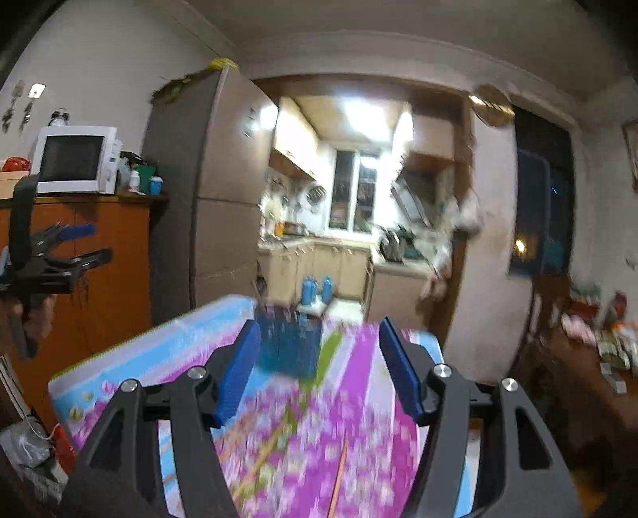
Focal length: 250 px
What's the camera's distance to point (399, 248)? I'd say 185 cm.
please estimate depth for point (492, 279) I'd estimate 133 cm.
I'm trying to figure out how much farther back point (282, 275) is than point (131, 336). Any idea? It's 137 cm farther away.
